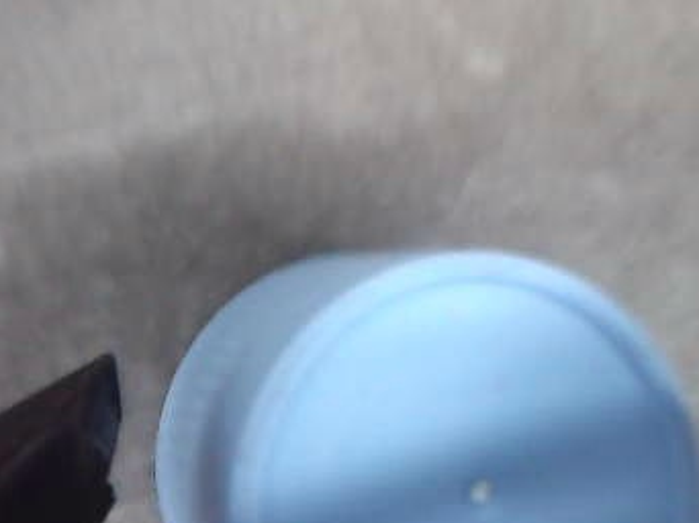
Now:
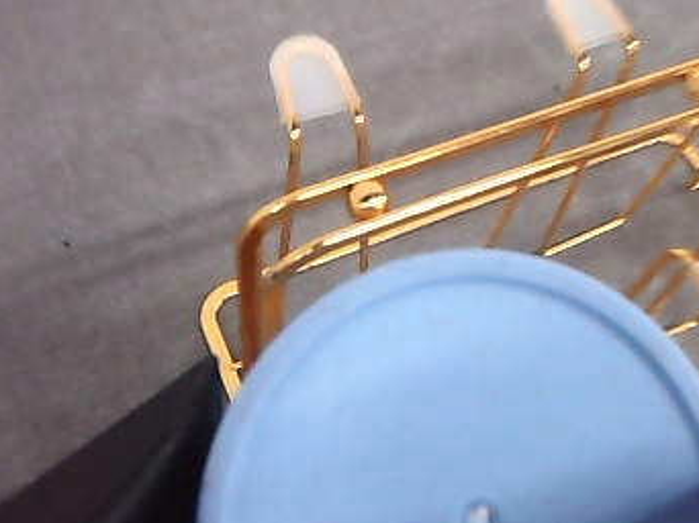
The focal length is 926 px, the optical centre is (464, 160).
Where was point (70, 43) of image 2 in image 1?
out of view
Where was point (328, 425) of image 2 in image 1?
moved
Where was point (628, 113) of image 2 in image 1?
out of view
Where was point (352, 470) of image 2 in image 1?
moved
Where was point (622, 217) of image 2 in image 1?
out of view
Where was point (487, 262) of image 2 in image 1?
moved
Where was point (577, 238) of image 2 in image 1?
out of view
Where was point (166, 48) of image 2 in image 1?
out of view
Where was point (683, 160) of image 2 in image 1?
out of view
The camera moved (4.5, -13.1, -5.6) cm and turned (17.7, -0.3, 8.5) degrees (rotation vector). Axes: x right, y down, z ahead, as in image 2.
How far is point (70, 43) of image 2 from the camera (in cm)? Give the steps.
In image 1: out of view, so can't triangulate
Estimated depth ≈ 41.8 cm
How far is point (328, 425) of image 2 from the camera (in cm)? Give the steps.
In image 1: it moved, so can't triangulate
Estimated depth ≈ 9.0 cm
